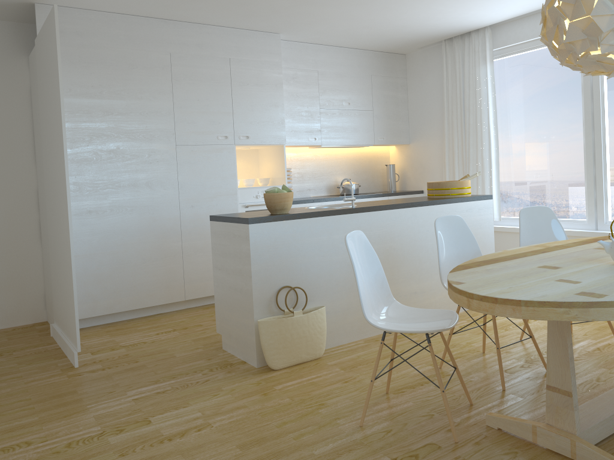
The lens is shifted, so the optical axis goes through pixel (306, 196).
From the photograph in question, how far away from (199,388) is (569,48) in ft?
8.68

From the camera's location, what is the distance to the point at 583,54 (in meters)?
2.45

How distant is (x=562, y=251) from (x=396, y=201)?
1721 mm

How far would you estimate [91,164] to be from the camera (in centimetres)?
450

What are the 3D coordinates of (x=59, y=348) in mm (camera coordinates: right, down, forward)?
(-1865, 1142, 3991)

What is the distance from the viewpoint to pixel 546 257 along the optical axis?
8.60 ft

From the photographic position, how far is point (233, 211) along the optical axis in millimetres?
5237

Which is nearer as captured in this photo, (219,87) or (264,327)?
(264,327)

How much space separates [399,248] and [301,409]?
166cm

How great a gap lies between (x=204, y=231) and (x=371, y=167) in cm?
276

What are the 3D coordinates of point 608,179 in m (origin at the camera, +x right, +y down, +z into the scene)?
(2.79, -0.15, 4.91)

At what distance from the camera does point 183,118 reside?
4.95 m

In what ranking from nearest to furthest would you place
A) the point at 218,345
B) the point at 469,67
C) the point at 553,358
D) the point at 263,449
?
the point at 553,358 → the point at 263,449 → the point at 218,345 → the point at 469,67

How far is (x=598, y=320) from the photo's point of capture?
68.5 inches

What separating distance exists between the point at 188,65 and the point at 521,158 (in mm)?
3554

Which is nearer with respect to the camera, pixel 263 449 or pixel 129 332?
pixel 263 449

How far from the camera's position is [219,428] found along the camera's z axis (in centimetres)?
255

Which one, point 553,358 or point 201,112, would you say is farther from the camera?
point 201,112

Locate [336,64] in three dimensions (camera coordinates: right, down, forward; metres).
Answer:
(0.35, -1.55, 6.20)

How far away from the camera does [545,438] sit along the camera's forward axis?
2190 mm

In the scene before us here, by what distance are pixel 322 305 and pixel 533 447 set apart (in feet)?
5.46

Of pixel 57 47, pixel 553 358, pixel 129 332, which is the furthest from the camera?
pixel 129 332

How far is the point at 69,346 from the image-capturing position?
3.68 m
